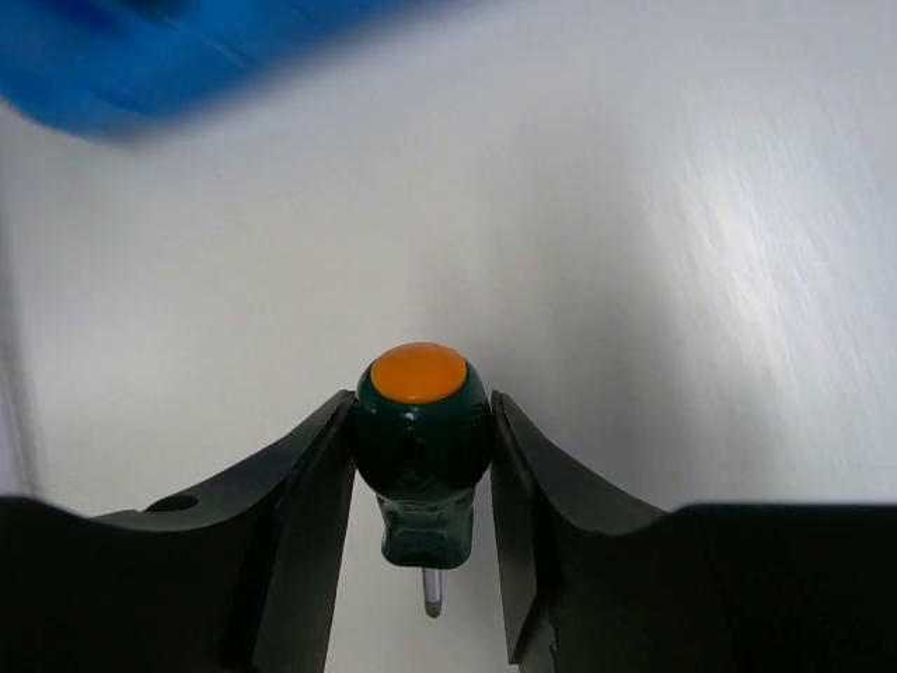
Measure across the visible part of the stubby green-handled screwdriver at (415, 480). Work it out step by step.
Actual span ≈ 2.6 cm
Edges: (369, 483), (480, 476)
Apparent span = √((480 - 369)² + (483 - 476)²) = 111 px
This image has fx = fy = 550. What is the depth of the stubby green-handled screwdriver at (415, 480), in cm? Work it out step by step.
Depth = focal length × actual span / apparent span = 550 × 2.6 / 111 = 12.9 cm
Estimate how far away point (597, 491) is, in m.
0.08
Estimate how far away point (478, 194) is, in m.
0.23
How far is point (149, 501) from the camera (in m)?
0.32
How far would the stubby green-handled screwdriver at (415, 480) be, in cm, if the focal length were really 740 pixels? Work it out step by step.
Depth = focal length × actual span / apparent span = 740 × 2.6 / 111 = 17.3 cm
